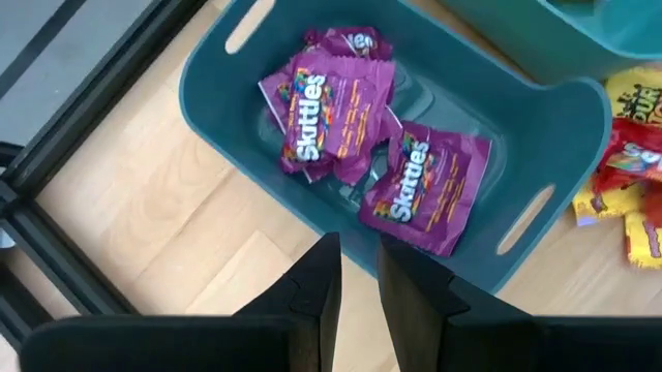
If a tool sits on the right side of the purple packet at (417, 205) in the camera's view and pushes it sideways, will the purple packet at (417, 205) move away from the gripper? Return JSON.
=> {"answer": "no"}
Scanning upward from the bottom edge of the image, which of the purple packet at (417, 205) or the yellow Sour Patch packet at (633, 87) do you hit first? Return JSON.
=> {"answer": "the purple packet"}
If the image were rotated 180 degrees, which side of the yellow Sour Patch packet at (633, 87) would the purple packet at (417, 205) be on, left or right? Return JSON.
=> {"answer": "right"}
